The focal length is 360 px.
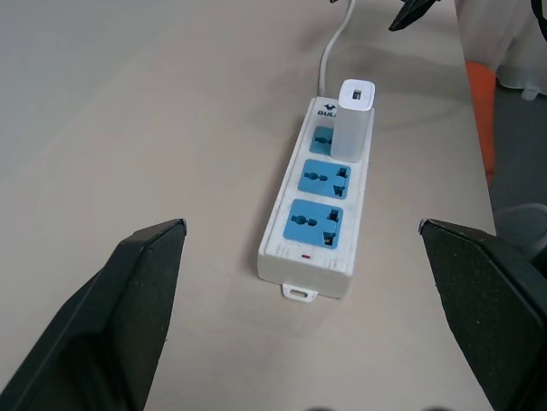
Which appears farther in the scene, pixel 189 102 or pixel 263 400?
pixel 189 102

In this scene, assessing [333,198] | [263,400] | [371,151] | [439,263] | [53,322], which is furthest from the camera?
[371,151]

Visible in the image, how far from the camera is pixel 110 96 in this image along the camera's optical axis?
0.362 m

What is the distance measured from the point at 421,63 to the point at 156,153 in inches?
12.81

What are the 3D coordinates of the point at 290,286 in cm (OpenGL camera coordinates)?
(1.1, -5.2, -23.0)

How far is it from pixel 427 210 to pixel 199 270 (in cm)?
17.9

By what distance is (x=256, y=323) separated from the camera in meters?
0.217

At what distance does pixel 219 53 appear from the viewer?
0.426 meters

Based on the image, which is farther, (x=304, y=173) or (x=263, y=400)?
(x=304, y=173)

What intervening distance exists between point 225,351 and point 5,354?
123 mm

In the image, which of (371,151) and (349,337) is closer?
(349,337)

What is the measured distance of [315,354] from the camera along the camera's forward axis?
0.207 m

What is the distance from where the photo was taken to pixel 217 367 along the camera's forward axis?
0.200 m

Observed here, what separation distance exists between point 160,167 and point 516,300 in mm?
277

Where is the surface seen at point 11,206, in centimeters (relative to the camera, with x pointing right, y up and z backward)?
(-19.8, -0.1, -26.5)

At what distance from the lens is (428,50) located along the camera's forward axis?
17.62 inches

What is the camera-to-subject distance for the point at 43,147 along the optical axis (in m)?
0.309

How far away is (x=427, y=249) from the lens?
101mm

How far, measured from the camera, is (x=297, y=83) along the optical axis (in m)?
0.390

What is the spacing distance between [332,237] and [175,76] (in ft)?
0.897

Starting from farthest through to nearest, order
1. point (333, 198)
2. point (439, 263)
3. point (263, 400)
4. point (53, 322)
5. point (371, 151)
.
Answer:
point (371, 151), point (333, 198), point (263, 400), point (439, 263), point (53, 322)

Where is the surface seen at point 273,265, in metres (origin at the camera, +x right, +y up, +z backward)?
(0.000, -0.037, -0.220)

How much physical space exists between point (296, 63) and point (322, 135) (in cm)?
17.7
